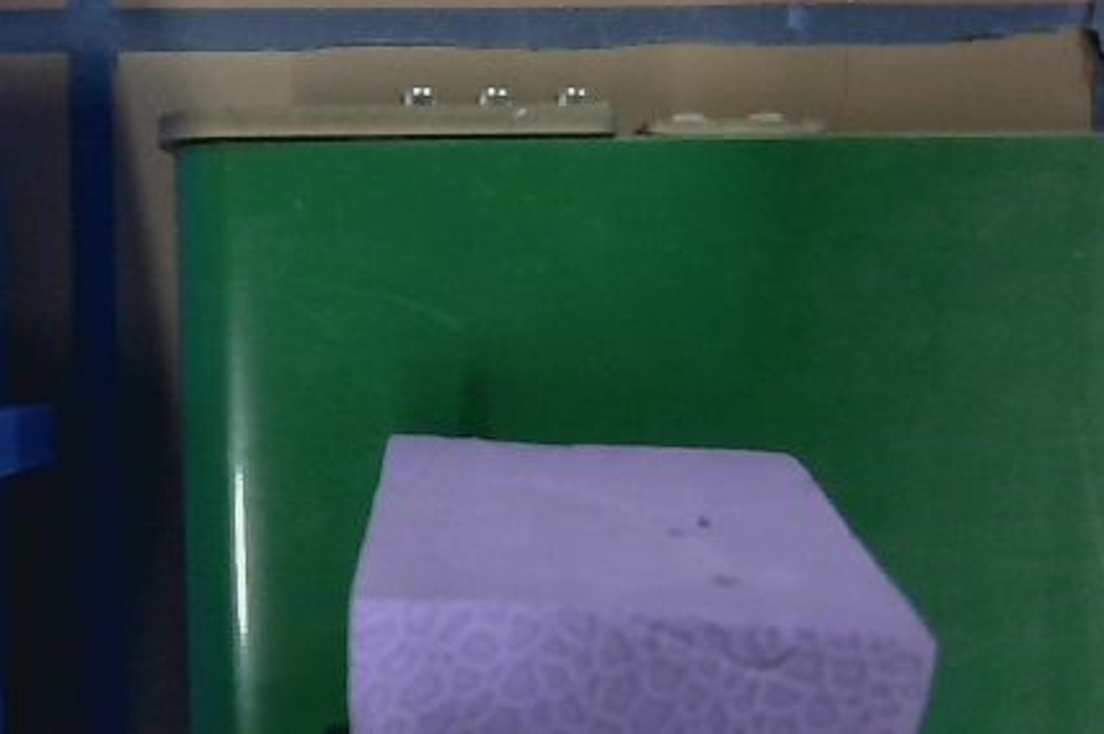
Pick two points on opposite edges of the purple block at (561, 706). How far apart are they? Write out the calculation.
Real size ≈ 6.2 cm
Opposite edges: (352, 706), (921, 706)
Apparent size = 921 - 352 = 569 px
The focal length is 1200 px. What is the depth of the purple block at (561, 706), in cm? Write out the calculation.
Depth = focal length * real size / apparent size = 1200 * 6.2 / 569 = 13.1 cm
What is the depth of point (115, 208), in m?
0.278
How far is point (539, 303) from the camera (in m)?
0.212
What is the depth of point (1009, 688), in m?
0.217
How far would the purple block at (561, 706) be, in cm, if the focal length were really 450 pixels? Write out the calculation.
Depth = focal length * real size / apparent size = 450 * 6.2 / 569 = 4.9 cm
